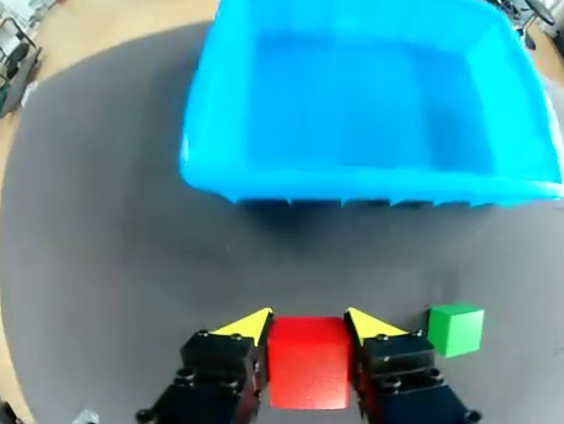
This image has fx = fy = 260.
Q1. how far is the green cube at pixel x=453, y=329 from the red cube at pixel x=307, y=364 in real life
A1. 107 millimetres.

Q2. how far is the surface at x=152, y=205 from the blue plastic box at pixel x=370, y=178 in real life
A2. 157 millimetres.

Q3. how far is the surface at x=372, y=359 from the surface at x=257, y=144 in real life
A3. 149 millimetres.

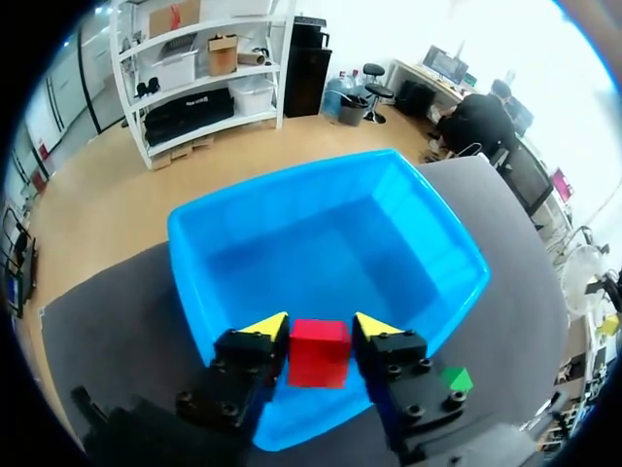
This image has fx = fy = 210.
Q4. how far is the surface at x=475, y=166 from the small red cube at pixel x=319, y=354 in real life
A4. 567 millimetres.

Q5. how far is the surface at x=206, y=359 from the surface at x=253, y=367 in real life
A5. 39 millimetres.

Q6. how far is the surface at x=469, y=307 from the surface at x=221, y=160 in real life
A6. 1469 millimetres.

